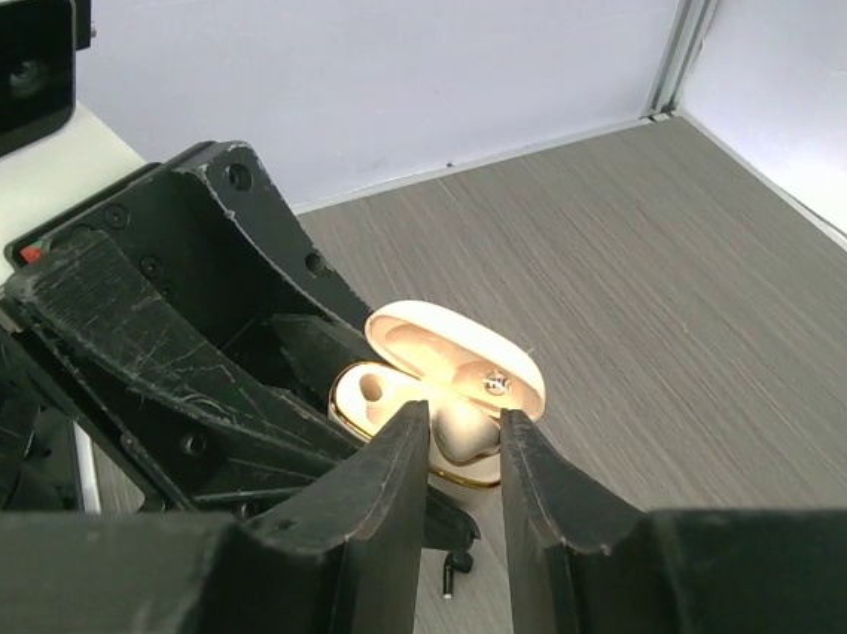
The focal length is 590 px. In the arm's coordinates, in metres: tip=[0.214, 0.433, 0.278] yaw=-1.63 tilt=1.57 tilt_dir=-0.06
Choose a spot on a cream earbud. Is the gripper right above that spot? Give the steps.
Cream earbud: pixel (466, 433)
Spot straight below the gripper: (459, 428)
Offset right in the picture ≈ 0.001 m
Offset up in the picture ≈ -0.002 m
Picture right, in the arm's axes = (cos(yaw), sin(yaw)) = (cos(-1.63), sin(-1.63)) = (-0.059, -0.998)
Picture up, in the arm's axes = (-sin(yaw), cos(yaw)) = (0.998, -0.059)
Move = offset right · picture right + offset up · picture up = 0.001 · (-0.059, -0.998) + (-0.002) · (0.998, -0.059) = (-0.002, -0.001) m
Goal = tip + move = (0.214, 0.433) + (-0.002, -0.001) = (0.212, 0.432) m
Distance to move = √((-0.002)² + (-0.001)²) = 0.002 m
Lined up (within 0.02 m)? 0.002 < 0.02, so yes
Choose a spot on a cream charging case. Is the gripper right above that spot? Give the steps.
Cream charging case: pixel (447, 360)
Spot straight below the gripper: (459, 428)
Offset right in the picture ≈ -0.004 m
Offset up in the picture ≈ 0.017 m
Picture right, in the arm's axes = (cos(yaw), sin(yaw)) = (cos(-1.63), sin(-1.63)) = (-0.059, -0.998)
Picture up, in the arm's axes = (-sin(yaw), cos(yaw)) = (0.998, -0.059)
Move = offset right · picture right + offset up · picture up = -0.004 · (-0.059, -0.998) + 0.017 · (0.998, -0.059) = (0.017, 0.003) m
Goal = tip + move = (0.214, 0.433) + (0.017, 0.003) = (0.231, 0.436) m
Distance to move = √(0.017² + 0.003²) = 0.017 m
Lined up (within 0.02 m)? 0.017 < 0.02, so yes
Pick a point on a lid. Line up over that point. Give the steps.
Lid: pixel (424, 338)
Spot straight below the gripper: (459, 428)
Offset right in the picture ≈ -0.010 m
Offset up in the picture ≈ 0.020 m
Picture right, in the arm's axes = (cos(yaw), sin(yaw)) = (cos(-1.63), sin(-1.63)) = (-0.059, -0.998)
Picture up, in the arm's axes = (-sin(yaw), cos(yaw)) = (0.998, -0.059)
Move = offset right · picture right + offset up · picture up = -0.010 · (-0.059, -0.998) + 0.020 · (0.998, -0.059) = (0.021, 0.009) m
Goal = tip + move = (0.214, 0.433) + (0.021, 0.009) = (0.235, 0.442) m
Distance to move = √(0.021² + 0.009²) = 0.023 m
Lined up before the move (within 0.02 m)? 0.023 ≥ 0.02, so no
